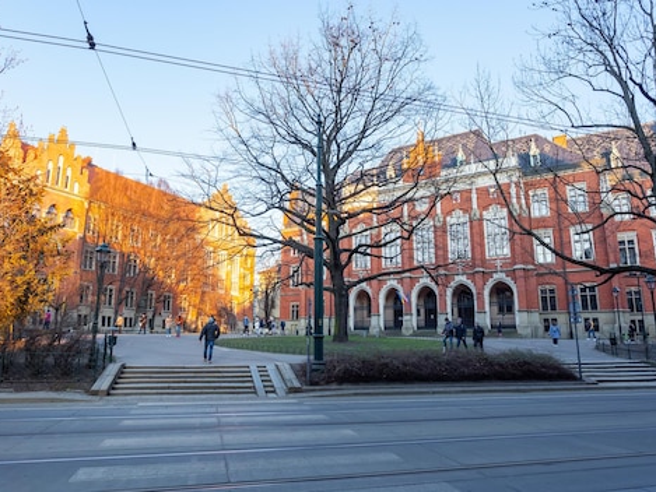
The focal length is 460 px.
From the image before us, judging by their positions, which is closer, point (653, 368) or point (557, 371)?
point (557, 371)

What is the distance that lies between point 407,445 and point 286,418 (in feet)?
11.2

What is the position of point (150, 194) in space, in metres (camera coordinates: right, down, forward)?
(-19.64, -5.64, 50.32)

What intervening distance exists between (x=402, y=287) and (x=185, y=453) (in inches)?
1832

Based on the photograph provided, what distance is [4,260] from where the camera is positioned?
19.6 metres

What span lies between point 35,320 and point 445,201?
40.4m

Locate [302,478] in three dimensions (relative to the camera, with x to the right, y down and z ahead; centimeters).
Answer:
(-30, 272, 537)

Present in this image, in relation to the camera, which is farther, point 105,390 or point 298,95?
point 298,95

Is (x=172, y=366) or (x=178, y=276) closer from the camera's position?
(x=172, y=366)

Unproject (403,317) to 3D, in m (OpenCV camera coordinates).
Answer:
(8.24, 7.87, 50.48)

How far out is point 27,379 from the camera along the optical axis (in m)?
14.3

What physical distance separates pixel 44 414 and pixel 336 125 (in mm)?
17407

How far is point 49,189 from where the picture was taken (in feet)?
156

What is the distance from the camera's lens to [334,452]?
21.9ft

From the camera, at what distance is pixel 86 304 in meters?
49.7

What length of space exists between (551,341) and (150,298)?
1776 inches

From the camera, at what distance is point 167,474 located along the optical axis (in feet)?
17.8

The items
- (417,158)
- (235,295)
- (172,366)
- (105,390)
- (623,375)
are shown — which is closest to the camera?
(105,390)

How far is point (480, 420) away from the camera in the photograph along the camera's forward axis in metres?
9.70

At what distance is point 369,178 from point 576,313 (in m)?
11.3

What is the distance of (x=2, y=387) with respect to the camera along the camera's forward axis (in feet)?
44.2

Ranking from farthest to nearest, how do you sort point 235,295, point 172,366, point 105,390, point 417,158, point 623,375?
1. point 235,295
2. point 417,158
3. point 623,375
4. point 172,366
5. point 105,390

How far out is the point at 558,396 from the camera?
14869 mm
